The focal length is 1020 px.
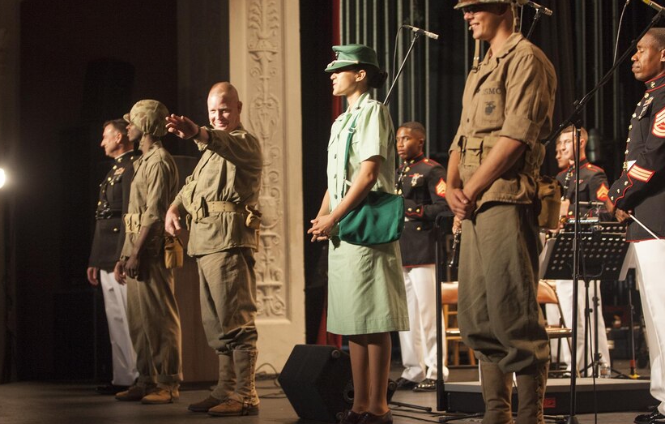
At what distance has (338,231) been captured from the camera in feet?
14.0

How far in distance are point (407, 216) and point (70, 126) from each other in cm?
404

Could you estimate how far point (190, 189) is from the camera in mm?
5374

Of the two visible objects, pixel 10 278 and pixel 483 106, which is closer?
pixel 483 106

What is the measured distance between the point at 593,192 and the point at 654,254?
283 cm

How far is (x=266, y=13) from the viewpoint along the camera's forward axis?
7783mm

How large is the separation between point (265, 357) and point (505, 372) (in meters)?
4.18

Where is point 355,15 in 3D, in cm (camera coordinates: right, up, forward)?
(20, 176, 920)

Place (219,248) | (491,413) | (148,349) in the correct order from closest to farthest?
(491,413) < (219,248) < (148,349)

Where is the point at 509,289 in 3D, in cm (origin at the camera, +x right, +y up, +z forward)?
(61, -26, 350)

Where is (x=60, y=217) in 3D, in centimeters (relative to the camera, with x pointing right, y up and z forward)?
(-254, -5, 962)

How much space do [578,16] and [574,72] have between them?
507mm

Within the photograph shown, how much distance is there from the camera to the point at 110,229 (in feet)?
22.4

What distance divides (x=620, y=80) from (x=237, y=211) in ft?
17.9

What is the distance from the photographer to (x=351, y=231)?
423cm

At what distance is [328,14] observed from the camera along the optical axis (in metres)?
8.68

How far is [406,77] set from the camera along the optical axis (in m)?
9.29

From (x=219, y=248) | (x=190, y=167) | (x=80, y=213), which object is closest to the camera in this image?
(x=219, y=248)

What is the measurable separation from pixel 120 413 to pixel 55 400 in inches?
41.2

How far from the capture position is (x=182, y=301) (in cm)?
727

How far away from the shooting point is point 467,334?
3636mm

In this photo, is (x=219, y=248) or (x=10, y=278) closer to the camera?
(x=219, y=248)

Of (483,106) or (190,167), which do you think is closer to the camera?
(483,106)
